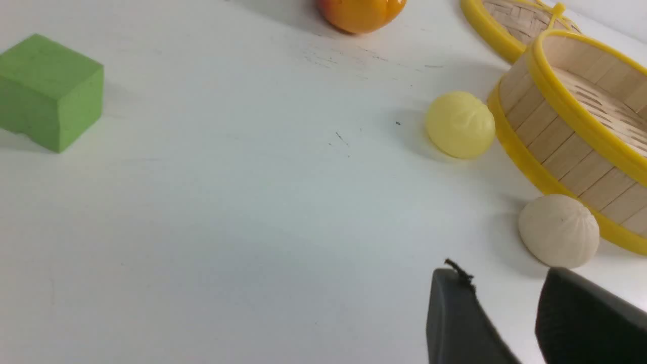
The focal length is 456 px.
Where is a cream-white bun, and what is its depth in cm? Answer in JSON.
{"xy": [558, 230], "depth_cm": 29.3}
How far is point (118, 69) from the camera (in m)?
0.274
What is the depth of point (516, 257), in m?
0.303
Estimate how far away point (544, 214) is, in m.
0.302
